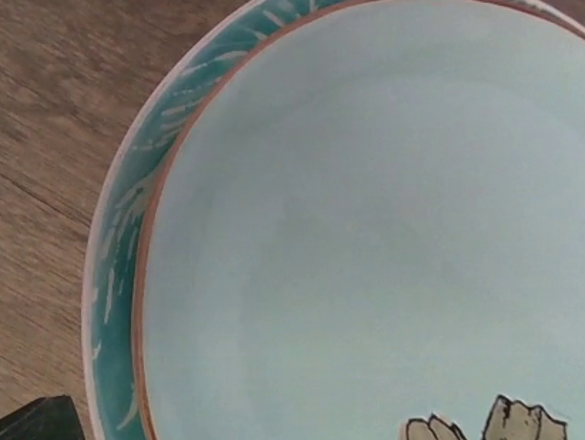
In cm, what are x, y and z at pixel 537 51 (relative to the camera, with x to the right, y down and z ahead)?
(8.2, -5.7, 18.2)

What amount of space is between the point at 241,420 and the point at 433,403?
5.7 cm

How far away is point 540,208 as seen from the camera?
18.3cm

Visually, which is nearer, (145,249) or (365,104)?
(145,249)

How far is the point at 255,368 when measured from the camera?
154 mm

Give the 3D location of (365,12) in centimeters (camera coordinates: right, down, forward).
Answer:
(2.3, -6.4, 17.1)

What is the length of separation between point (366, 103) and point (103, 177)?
10.1cm

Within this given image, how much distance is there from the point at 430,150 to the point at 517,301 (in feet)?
0.186

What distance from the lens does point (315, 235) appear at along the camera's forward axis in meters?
0.167

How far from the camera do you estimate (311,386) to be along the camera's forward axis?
15.8 cm

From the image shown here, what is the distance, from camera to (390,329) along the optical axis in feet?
0.548

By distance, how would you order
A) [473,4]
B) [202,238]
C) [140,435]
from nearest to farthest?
[140,435]
[202,238]
[473,4]

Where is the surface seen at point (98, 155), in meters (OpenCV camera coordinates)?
(-0.071, -0.024, 0.211)

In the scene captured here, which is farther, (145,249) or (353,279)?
(353,279)

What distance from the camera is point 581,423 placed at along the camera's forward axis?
0.546 feet

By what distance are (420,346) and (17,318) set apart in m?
0.137

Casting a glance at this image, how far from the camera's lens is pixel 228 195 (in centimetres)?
16.1

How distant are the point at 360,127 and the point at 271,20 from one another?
42 mm

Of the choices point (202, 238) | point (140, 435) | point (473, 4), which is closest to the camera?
point (140, 435)

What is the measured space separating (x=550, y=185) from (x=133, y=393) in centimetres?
14.5

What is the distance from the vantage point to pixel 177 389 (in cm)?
14.3

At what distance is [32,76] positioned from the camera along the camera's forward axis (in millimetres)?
213
